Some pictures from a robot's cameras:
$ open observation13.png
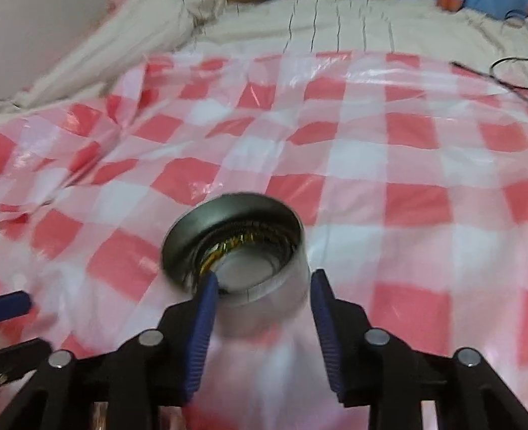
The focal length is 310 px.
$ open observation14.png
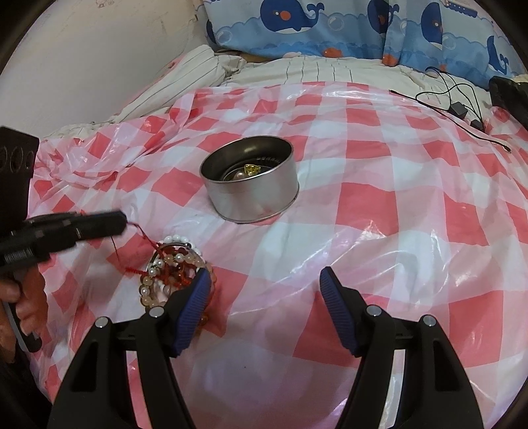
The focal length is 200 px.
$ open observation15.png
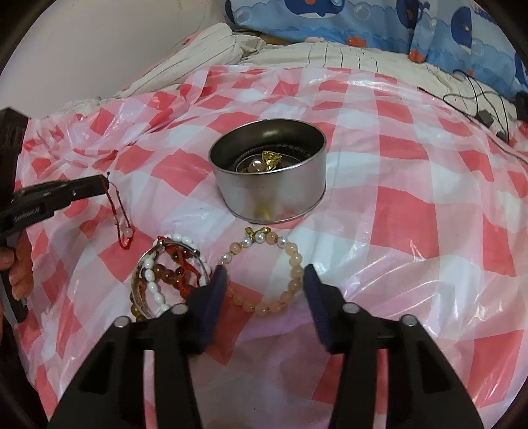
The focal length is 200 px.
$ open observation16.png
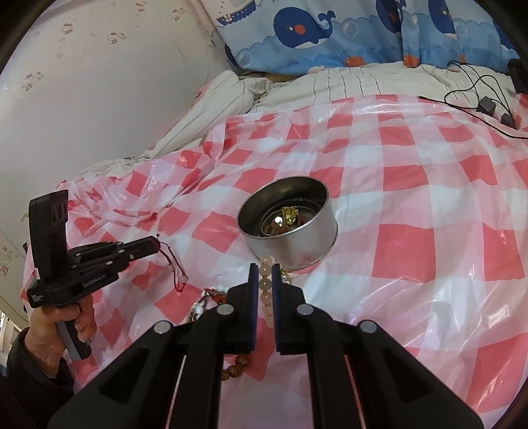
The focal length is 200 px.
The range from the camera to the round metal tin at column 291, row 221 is 22.4 centimeters.
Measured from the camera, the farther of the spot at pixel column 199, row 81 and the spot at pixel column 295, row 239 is the spot at pixel column 199, row 81.
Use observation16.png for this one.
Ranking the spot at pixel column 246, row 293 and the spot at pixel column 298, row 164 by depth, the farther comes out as the spot at pixel column 298, row 164.
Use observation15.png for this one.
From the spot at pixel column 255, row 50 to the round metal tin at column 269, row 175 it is 85.4 centimeters.
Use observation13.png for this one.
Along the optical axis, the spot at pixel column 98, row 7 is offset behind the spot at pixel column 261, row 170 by 30.2 centimeters.
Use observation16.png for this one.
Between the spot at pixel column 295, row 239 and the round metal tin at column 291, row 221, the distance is 5.7 centimeters.
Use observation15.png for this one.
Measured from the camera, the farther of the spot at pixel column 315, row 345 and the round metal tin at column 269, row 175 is the round metal tin at column 269, row 175.
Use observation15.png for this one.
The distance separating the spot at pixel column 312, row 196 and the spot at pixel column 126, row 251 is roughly 17.4 centimeters.
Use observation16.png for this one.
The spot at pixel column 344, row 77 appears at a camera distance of 54.5 centimeters.
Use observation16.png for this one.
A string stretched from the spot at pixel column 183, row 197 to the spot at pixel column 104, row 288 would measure 23.4 centimeters.
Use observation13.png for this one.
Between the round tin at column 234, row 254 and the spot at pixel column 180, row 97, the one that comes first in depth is the round tin at column 234, row 254.
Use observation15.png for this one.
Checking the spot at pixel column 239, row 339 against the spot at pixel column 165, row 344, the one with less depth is the spot at pixel column 165, row 344.
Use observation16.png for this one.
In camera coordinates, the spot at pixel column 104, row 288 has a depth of 26.8 centimeters.
